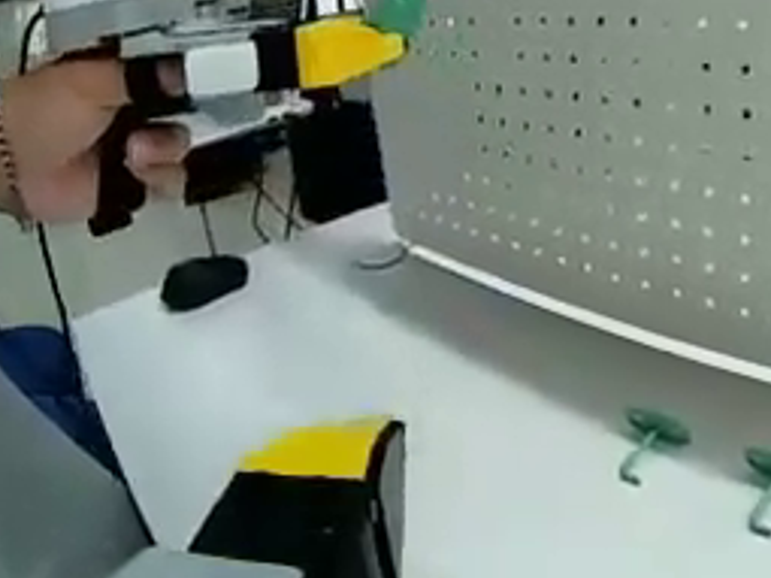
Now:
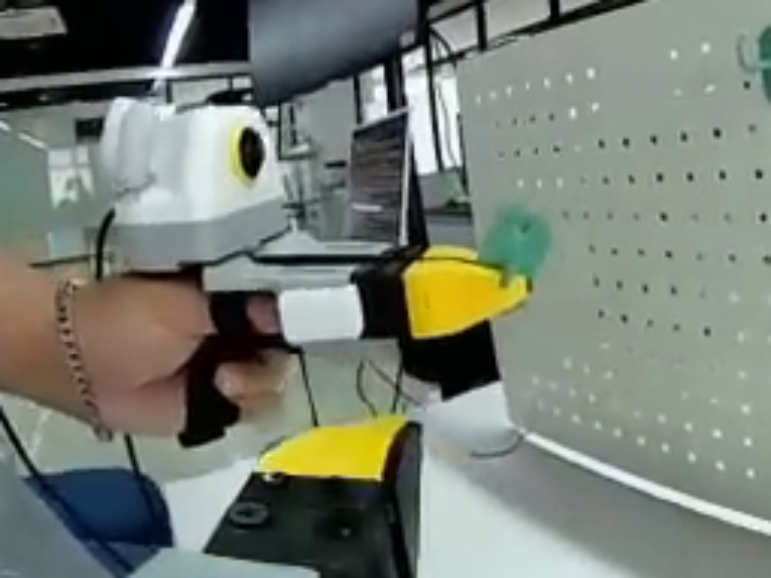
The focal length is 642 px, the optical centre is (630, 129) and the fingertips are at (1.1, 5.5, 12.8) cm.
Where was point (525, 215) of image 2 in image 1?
out of view
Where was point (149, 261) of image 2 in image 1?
[73, 41]
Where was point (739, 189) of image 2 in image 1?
[615, 9]
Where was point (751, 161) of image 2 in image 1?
out of view
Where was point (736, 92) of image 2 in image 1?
out of view
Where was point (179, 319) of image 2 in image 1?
[98, 90]
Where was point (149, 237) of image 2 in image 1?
[75, 19]
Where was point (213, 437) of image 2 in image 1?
[120, 224]
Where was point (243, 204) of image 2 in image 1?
out of view
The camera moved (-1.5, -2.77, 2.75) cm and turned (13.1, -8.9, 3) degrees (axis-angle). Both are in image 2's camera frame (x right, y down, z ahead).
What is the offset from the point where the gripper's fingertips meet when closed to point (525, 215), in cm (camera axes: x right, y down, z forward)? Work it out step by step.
Same point in image 1: out of view, so can't triangulate
Estimated depth: about 25.2 cm
Right of the camera = (x - centre x) * depth / focal length = (525 - 630) * 25.2 / 642 = -4.1 cm
Down from the camera = (y - centre y) * depth / focal length = (215 - 129) * 25.2 / 642 = 3.4 cm
From the fingertips = (right, down, depth) - fingertips = (-4.1, 3.4, 25.2) - (1.1, 5.5, 12.8) = (-5.2, -2.1, 12.4) cm
Is that point where the fingertips would close? no
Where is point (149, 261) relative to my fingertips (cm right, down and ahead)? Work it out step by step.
Same point in image 1: (73, 41)
Lens distortion: too large to triangulate
Estimated depth: about 20.4 cm
Right of the camera: about -19.7 cm
Down from the camera: about 5.4 cm
From the fingertips = (right, down, depth) - fingertips = (-19.7, 5.4, 20.4) - (1.1, 5.5, 12.8) = (-20.8, -0.1, 7.6) cm
Is that point where the fingertips would close? no
